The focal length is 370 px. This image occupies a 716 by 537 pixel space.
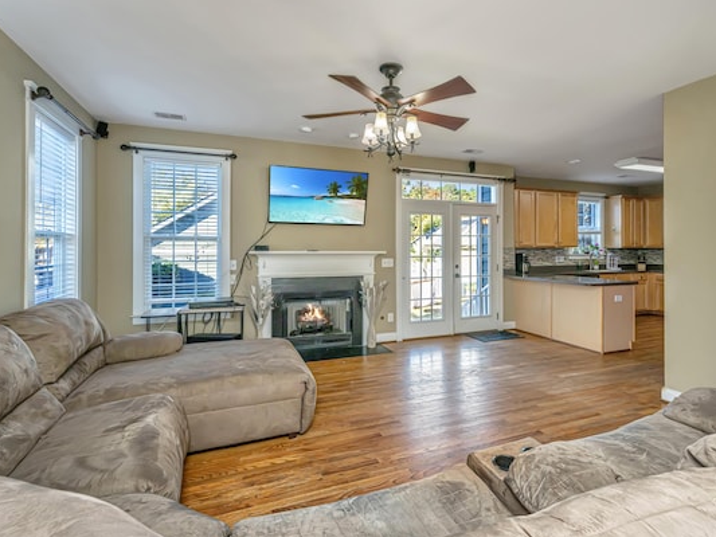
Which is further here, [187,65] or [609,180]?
[609,180]

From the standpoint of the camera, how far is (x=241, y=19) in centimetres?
229

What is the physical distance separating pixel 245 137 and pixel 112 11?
92.1 inches

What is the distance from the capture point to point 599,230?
7596 mm

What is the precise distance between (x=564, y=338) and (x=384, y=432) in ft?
12.2

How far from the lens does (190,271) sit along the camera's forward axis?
14.7 ft

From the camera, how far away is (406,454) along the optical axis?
233 cm

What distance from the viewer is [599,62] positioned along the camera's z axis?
262cm

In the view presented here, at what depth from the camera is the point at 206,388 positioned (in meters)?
2.41

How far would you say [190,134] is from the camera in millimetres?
4428

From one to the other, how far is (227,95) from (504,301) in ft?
16.0

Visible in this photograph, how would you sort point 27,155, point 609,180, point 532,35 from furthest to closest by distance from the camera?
point 609,180 → point 27,155 → point 532,35

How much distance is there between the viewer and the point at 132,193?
427cm

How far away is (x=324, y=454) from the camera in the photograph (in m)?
2.37

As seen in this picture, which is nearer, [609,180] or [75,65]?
[75,65]

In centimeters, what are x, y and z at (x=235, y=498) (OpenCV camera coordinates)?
(-63, 120, 196)

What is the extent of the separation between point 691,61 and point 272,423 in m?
3.91

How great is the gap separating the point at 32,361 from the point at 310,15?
2.40 m

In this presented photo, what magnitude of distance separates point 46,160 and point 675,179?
5155mm

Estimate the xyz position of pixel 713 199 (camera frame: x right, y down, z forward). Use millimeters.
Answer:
(2783, -538, 2754)

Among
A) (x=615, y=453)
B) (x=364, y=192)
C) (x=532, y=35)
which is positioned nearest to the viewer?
(x=615, y=453)

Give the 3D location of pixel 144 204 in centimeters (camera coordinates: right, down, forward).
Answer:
(-236, -71, 432)
